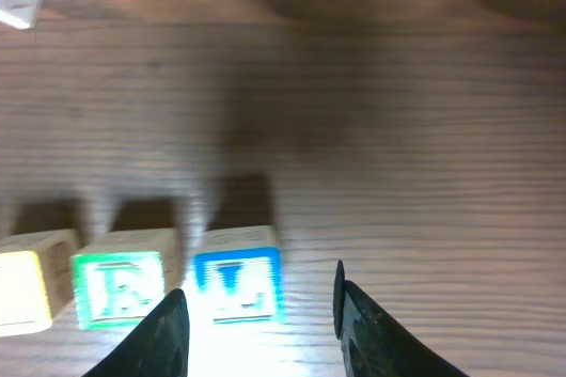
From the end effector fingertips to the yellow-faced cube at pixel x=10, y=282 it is 9 cm.
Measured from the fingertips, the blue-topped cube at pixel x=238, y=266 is 3 cm away.
